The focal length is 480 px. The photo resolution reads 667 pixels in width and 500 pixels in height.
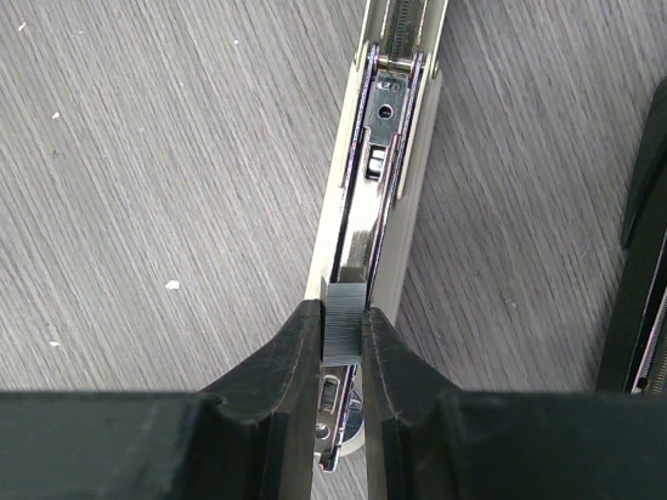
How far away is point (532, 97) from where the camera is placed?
0.536 feet

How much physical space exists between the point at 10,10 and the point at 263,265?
0.138 m

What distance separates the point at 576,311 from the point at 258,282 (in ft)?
0.396

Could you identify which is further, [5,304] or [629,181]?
[5,304]

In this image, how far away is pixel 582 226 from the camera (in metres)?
0.167

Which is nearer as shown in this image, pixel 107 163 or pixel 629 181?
pixel 629 181

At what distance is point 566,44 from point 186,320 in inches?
6.88

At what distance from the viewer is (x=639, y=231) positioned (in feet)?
0.504

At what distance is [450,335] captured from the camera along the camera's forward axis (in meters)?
0.180

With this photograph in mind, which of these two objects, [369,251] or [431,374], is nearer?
[431,374]

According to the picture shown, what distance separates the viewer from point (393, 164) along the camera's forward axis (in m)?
0.148

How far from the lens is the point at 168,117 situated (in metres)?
0.184

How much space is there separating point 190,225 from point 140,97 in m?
0.052

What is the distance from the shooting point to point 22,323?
0.207 metres

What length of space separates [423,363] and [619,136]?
12.1cm

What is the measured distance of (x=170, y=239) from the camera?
0.627ft

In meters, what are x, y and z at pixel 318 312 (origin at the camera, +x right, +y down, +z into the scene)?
(-0.004, 0.018, 0.137)

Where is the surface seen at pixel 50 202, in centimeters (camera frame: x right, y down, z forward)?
(-11.5, -1.9, 19.6)

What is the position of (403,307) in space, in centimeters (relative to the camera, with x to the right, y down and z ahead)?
(2.7, 2.2, 18.1)

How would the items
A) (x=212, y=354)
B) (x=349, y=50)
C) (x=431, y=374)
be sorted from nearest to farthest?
(x=431, y=374) < (x=349, y=50) < (x=212, y=354)

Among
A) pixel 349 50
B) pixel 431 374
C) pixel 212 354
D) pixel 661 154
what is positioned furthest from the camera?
pixel 212 354

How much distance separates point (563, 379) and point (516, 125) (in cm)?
9.6

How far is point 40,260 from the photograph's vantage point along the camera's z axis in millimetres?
201
